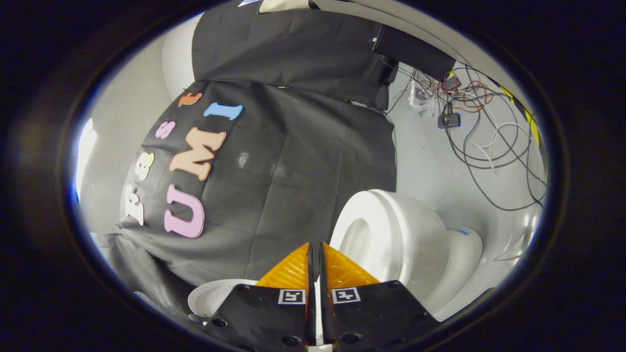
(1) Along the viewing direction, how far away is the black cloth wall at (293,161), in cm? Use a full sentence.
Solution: In camera coordinates, the black cloth wall at (293,161) has a depth of 78.8 centimetres.
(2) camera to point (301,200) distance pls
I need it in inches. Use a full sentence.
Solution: Point (301,200) sits 28.5 inches from the camera.
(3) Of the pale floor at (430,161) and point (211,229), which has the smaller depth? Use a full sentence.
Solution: Between point (211,229) and the pale floor at (430,161), the nearer to the camera turns out to be the pale floor at (430,161).
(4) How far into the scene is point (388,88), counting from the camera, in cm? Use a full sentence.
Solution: Point (388,88) sits 80.9 centimetres from the camera.
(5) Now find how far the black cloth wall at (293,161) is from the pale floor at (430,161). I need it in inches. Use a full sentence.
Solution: Between the pale floor at (430,161) and the black cloth wall at (293,161), the distance is 24.6 inches.
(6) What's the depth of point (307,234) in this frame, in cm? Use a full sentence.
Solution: The distance between the lens and point (307,234) is 67.1 centimetres.
